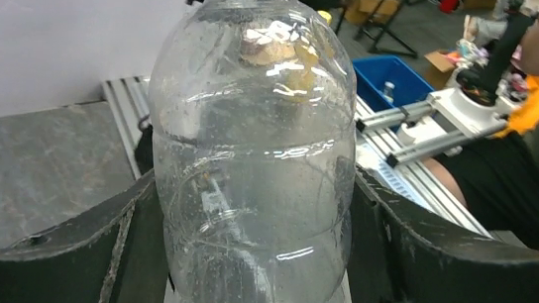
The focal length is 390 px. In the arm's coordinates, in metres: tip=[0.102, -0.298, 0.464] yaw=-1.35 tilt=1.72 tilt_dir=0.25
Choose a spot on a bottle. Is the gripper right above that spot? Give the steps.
Bottle: pixel (252, 82)
Where the gripper would land: (259, 159)
Offset right in the image ~ -0.011 m
Offset up in the image ~ -0.028 m, after correcting for the viewing angle (in raw pixels, the point is above the landing spot)
Image right, in the arm's axes = (cos(yaw), sin(yaw)) = (cos(-1.35), sin(-1.35)) = (0.219, -0.976)
Image up, in the arm's axes = (-sin(yaw), cos(yaw)) = (0.976, 0.219)
Move = offset right * image right + offset up * image up = -0.011 * (0.219, -0.976) + (-0.028) * (0.976, 0.219) = (-0.030, 0.005) m
New position = tip + move = (0.102, -0.298) + (-0.030, 0.005) = (0.072, -0.293) m
Length of the move = sqrt((-0.030)**2 + 0.005**2) = 0.030 m
Lined up (within 0.02 m)? 0.030 >= 0.02, so no
